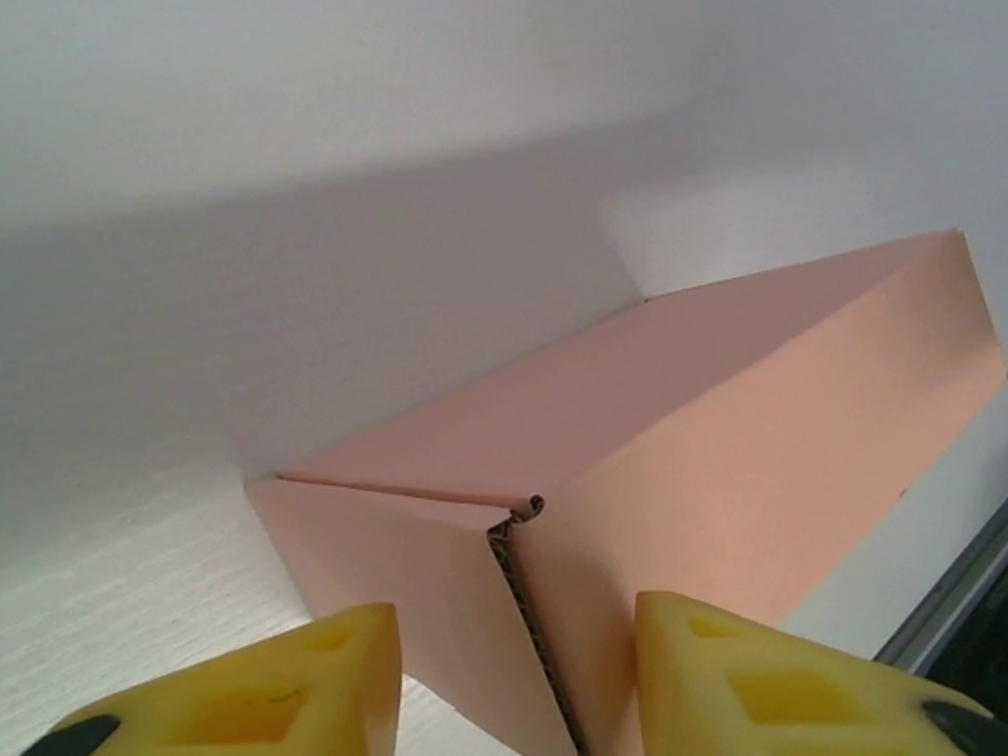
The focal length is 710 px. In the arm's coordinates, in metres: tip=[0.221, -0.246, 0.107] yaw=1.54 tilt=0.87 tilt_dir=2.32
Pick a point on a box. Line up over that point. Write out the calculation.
Box: pixel (713, 432)
Where the gripper would land: (505, 637)
Error right in the picture ≈ 0.034 m
Error up in the picture ≈ 0.027 m
Picture right, in the arm's axes = (cos(yaw), sin(yaw)) = (cos(1.54), sin(1.54)) = (0.031, 1.000)
Picture up, in the arm's axes = (-sin(yaw), cos(yaw)) = (-1.000, 0.031)
Move = error right * picture right + error up * picture up = 0.034 * (0.031, 1.000) + 0.027 * (-1.000, 0.031) = (-0.026, 0.035) m
Goal = tip + move = (0.221, -0.246) + (-0.026, 0.035) = (0.195, -0.211) m
Length of the move = sqrt((-0.026)^2 + 0.035^2) = 0.044 m
Lined up to begin with (within 0.02 m)? 0.044 >= 0.02, so no
